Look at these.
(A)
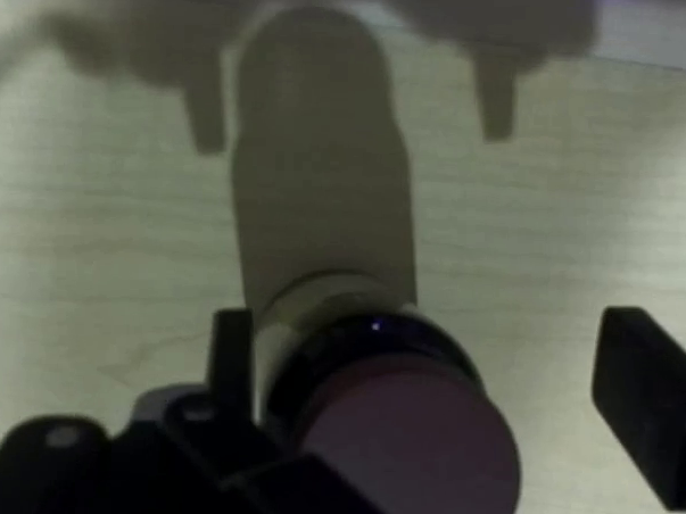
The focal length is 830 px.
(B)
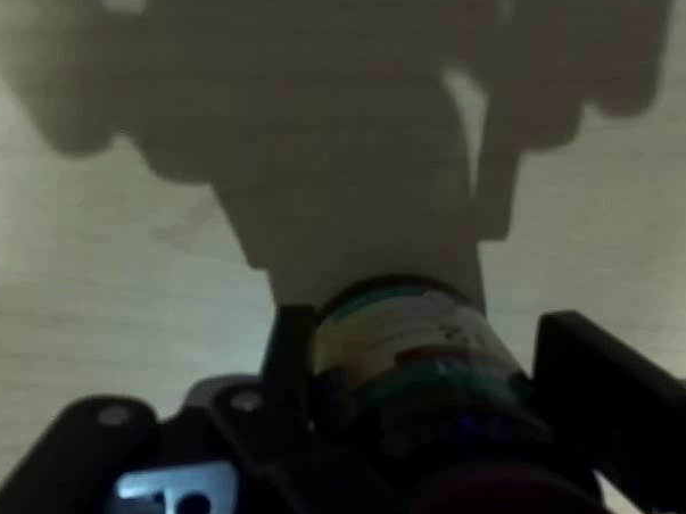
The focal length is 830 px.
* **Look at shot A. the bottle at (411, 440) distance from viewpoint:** 13 centimeters
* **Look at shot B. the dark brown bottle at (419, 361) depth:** 15 centimeters
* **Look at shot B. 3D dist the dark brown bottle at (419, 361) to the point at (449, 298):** 3 centimeters
